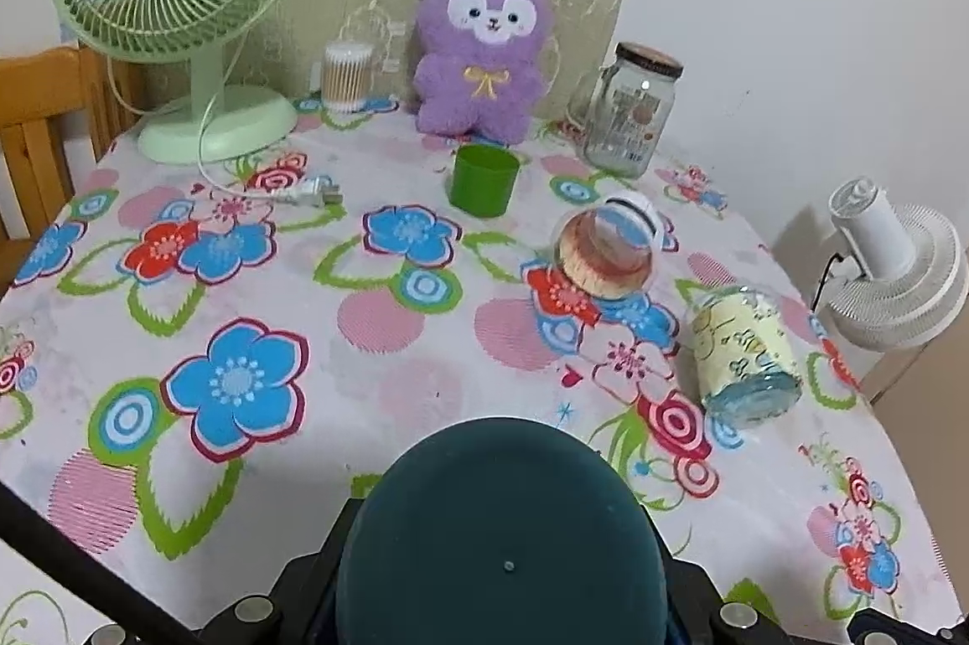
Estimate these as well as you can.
If you could just squeeze the purple plush toy through an opening, would the green cup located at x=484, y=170 make it through that same opening?

Yes.

If a lidar swept both from the same distance, which of the green cup or the purple plush toy would it hit with more beams?

The purple plush toy.

